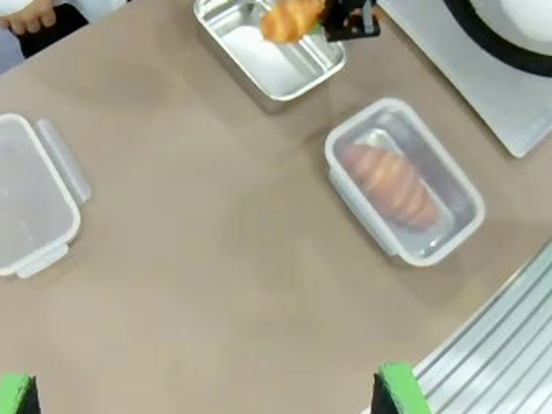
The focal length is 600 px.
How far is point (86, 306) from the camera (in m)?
0.653
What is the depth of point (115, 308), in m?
0.655
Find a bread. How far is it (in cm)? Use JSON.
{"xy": [388, 178], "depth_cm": 69.0}
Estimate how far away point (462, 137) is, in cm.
75.1
